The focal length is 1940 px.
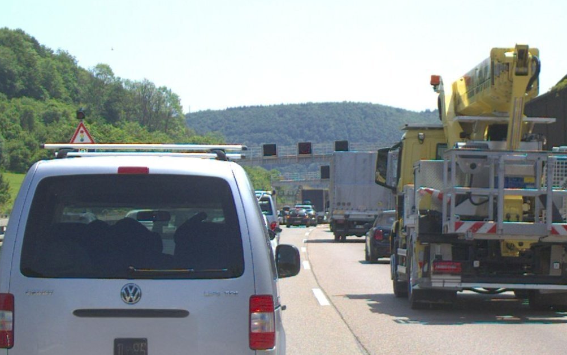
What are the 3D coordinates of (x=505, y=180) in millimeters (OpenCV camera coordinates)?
(3173, 49, 27748)

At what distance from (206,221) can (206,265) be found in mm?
238

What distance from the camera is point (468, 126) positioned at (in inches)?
1244

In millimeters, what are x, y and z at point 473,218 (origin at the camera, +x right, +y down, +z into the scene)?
(2530, 540, 25814)

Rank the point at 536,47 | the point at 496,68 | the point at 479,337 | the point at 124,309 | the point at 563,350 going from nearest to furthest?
the point at 124,309
the point at 563,350
the point at 479,337
the point at 536,47
the point at 496,68

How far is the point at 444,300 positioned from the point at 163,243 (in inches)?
686

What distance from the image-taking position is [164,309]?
1037cm

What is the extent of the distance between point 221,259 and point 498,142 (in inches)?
658

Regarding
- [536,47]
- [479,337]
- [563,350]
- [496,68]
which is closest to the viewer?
[563,350]

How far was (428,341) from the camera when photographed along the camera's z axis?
2160 cm

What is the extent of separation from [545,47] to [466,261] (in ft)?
10.0

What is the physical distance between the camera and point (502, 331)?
78.0ft

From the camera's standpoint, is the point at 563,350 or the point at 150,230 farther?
the point at 563,350

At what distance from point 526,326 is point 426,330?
190cm

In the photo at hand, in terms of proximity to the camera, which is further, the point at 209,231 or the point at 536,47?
the point at 536,47

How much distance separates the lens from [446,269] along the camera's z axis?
27.6 m

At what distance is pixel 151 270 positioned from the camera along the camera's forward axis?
419 inches

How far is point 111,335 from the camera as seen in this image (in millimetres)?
10349

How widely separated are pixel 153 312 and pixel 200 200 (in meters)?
2.26

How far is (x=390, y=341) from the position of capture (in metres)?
21.6

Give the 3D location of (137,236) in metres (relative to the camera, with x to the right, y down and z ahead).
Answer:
(-0.84, 0.33, 11.08)

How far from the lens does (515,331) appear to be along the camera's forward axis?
23696mm
